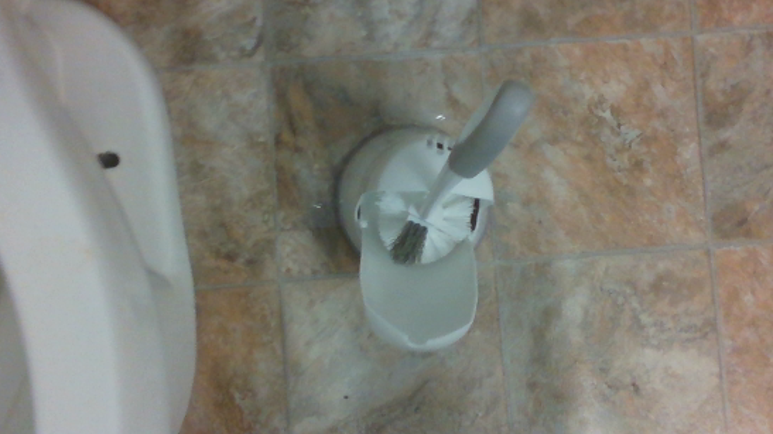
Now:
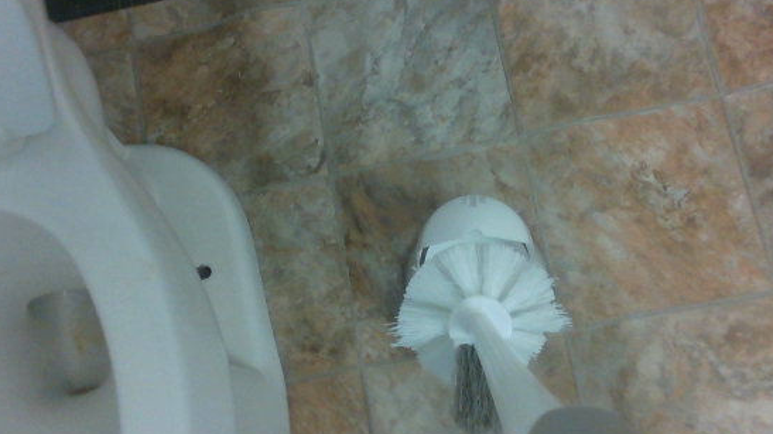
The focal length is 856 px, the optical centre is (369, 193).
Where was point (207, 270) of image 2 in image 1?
[113, 158]
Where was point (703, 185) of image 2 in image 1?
[656, 128]
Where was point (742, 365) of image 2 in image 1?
[663, 315]
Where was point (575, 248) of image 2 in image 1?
[520, 179]
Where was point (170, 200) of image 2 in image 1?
[74, 68]
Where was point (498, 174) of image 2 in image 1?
[450, 88]
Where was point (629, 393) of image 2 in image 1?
[550, 333]
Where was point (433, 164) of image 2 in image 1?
[382, 67]
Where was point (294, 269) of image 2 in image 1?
[215, 166]
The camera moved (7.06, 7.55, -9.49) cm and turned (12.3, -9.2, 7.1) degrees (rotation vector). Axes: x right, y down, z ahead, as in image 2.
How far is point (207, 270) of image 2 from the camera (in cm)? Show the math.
In image 1: (113, 158)
Lens distortion: small
Corrected for the turn = (113, 158) rotated by (-12.3, 9.2, -7.1) degrees = (263, 364)
Disparity in y = 364 - 270 = 94 px
Pixels from centre = 364 - 193 = 171 px
Depth = (focal length · move down - pixels from centre · move ahead) / disparity = (856 · 7.55 - 171 · (-9.49)) / 94 = (6462.8 - (-1622.79)) / 94 = 8085.59 / 94 = 86.0 cm
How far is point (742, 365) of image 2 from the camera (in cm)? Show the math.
In image 1: (663, 315)
Lens distortion: small
Corrected for the turn = (663, 315) rotated by (-12.3, 9.2, -7.1) degrees = (876, 476)
Disparity in x = 876 - 742 = 134 px
Pixels from centre = 876 - 369 = 507 px
Depth = (focal length · move right - pixels from centre · move ahead) / disparity = (856 · 7.06 - 507 · (-9.49)) / 134 = (6043.36 - (-4811.43)) / 134 = 10854.79 / 134 = 81.0 cm
